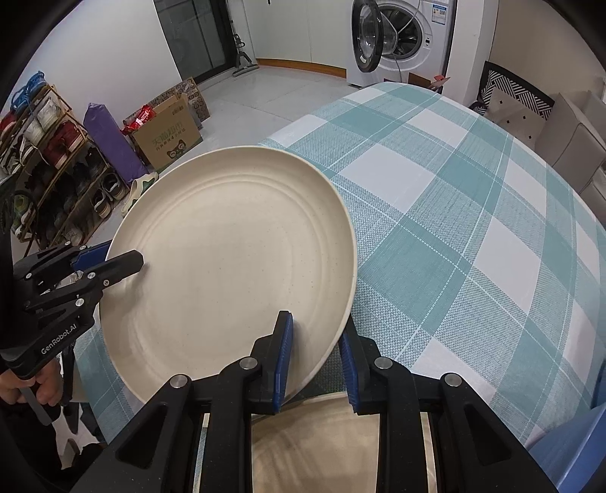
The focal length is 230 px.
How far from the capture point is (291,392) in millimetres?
96

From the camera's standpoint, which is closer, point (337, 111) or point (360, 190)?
point (360, 190)

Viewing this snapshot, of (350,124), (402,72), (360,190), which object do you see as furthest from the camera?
(402,72)

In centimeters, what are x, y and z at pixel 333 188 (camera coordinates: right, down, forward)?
(1.2, -4.6, 13.9)

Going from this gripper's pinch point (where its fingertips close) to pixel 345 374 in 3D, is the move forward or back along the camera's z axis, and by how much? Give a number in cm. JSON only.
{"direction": "back", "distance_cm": 4.2}

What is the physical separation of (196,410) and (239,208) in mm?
143

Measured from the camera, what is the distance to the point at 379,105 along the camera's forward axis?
0.277 metres

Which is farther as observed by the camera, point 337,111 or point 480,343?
point 337,111

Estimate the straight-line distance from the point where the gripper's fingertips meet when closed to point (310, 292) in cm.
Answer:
2.1

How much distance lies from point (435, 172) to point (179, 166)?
0.251 m

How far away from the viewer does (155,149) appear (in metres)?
0.856

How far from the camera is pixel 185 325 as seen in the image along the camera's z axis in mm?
137

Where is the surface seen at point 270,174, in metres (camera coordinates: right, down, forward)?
(-0.034, -0.068, 0.169)

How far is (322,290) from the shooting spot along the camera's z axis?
0.438ft

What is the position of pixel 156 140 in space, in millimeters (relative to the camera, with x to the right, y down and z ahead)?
(-779, -602, 831)

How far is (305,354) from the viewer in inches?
4.48

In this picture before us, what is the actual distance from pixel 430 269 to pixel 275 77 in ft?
6.505

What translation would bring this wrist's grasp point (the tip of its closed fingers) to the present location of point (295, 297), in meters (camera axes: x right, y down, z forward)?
(-0.012, -0.016, 0.010)

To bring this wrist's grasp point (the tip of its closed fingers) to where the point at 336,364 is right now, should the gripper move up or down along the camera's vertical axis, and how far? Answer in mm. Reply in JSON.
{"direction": "down", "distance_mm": 30}

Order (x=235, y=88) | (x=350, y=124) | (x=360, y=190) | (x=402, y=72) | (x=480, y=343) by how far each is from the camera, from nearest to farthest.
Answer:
(x=480, y=343)
(x=360, y=190)
(x=350, y=124)
(x=402, y=72)
(x=235, y=88)

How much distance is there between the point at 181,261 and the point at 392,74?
1412 millimetres

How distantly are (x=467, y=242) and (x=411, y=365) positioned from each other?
0.117m

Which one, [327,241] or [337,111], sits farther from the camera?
[337,111]

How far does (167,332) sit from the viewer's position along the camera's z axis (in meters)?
0.135

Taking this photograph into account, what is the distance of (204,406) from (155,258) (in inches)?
5.61

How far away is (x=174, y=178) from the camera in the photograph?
167mm

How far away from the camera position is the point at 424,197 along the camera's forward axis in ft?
0.643
